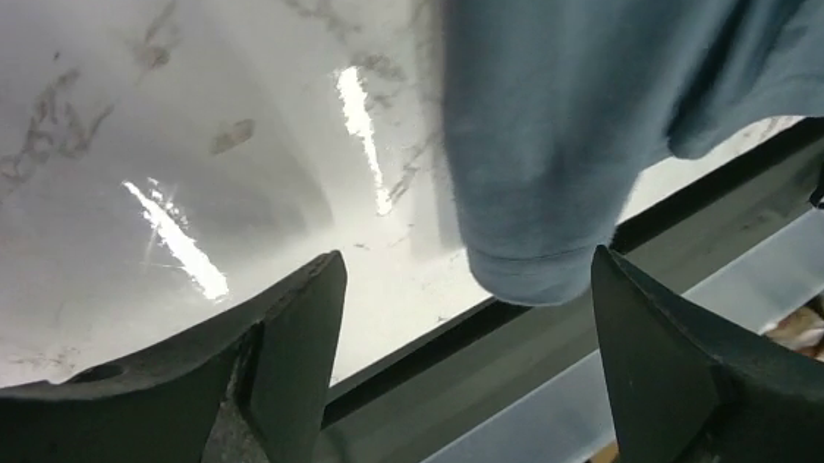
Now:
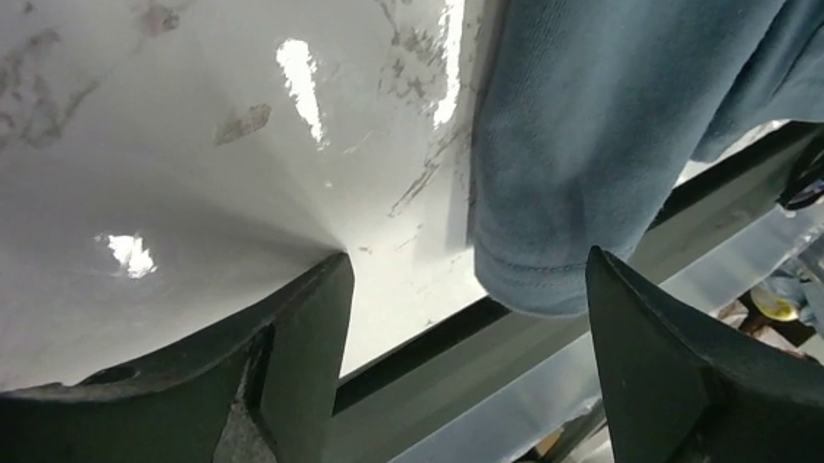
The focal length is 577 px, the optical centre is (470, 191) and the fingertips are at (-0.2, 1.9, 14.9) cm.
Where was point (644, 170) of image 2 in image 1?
[603, 165]
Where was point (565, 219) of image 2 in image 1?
[537, 212]
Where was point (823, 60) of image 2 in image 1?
[803, 56]
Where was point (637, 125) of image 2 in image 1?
[593, 124]
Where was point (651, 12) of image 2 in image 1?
[590, 21]
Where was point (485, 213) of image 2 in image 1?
[462, 210]
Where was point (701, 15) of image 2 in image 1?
[640, 21]
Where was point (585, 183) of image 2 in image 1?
[552, 180]
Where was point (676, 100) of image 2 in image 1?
[625, 99]
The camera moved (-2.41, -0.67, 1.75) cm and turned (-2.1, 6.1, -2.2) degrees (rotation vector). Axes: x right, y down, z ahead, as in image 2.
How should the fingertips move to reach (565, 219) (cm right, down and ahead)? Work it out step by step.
In image 1: (537, 212)
Lens distortion: small
With the camera's turn undone = (537, 212) rotated by (2.1, -6.1, 2.2) degrees = (475, 192)
Parallax in x = 475 - 565 = -90 px
Pixels from centre = 475 - 470 = 5 px
Depth = (focal length * move right - pixels from centre * move ahead) / parallax = (577 * (-2.41) - 5 * 1.75) / (-90) = (-1390.57 - 8.75) / (-90) = -1399.32 / (-90) = 15.5 cm
Right of the camera = (x - centre x) * depth / focal length = (565 - 470) * 15.5 / 577 = 2.6 cm
Down from the camera = (y - centre y) * depth / focal length = (219 - 191) * 15.5 / 577 = 0.8 cm
Offset = (right, down, depth) - fingertips = (2.6, 0.8, 15.5) - (-0.2, 1.9, 14.9) = (2.8, -1.1, 0.6) cm
Between the fingers? maybe
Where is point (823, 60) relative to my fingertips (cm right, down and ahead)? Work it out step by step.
In image 1: (803, 56)
Lens distortion: small
With the camera's turn undone = (803, 56) rotated by (2.1, -6.1, 2.2) degrees = (733, 53)
Parallax in x = 733 - 823 = -90 px
Pixels from centre = 733 - 470 = 263 px
Depth = (focal length * move right - pixels from centre * move ahead) / parallax = (577 * (-2.41) - 263 * 1.75) / (-90) = (-1390.57 - 460.25) / (-90) = -1850.82 / (-90) = 20.6 cm
Right of the camera ~ 12.8 cm
Down from the camera ~ -4.7 cm
Offset = (right, down, depth) - fingertips = (12.8, -4.7, 20.6) - (-0.2, 1.9, 14.9) = (13.0, -6.6, 5.7) cm
Between the fingers? no
